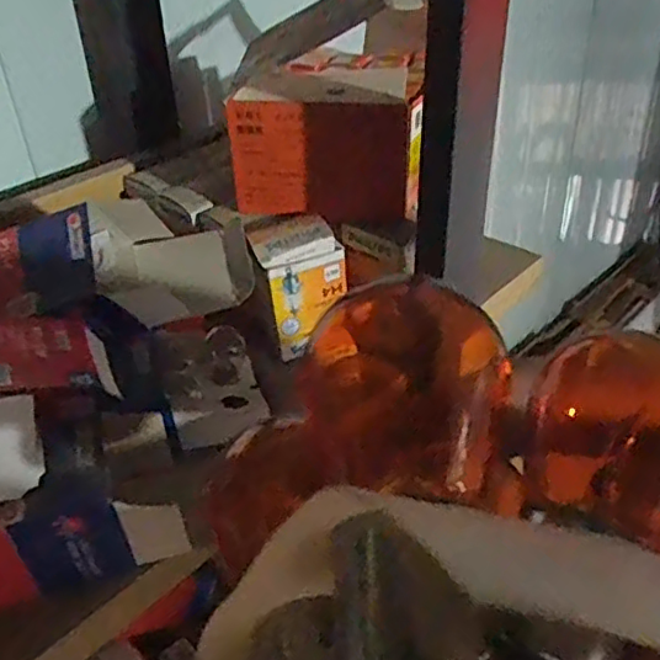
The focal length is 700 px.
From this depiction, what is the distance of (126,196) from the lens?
0.513 m

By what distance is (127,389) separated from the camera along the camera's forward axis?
345mm

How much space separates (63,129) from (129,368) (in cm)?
27.4

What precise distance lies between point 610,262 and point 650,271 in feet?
0.402

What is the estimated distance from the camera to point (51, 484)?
292 mm

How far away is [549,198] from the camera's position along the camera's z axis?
1.621 m

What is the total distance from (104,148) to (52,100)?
53 millimetres

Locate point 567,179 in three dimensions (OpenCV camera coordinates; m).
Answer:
(0.527, -0.335, 1.561)

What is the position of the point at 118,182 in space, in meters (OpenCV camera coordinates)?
(-0.154, -0.108, 0.514)

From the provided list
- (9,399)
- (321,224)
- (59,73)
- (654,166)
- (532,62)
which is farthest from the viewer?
(654,166)

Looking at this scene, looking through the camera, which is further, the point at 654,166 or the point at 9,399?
the point at 654,166

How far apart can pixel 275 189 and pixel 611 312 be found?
1.187 m

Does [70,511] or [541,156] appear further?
[541,156]

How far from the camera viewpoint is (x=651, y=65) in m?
1.502

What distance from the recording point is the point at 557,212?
5.374 feet

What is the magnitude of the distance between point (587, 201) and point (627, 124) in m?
0.188

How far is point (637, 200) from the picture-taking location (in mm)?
1716

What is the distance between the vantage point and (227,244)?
40.2 centimetres

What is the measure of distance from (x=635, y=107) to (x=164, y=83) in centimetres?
138.6

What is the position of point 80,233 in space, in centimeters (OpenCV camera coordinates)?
(-12.4, -4.8, 35.0)

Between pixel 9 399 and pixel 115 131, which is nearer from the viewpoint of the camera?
pixel 9 399

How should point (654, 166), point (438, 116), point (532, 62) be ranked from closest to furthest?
point (438, 116) → point (532, 62) → point (654, 166)

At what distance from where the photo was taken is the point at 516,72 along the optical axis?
144.3 cm
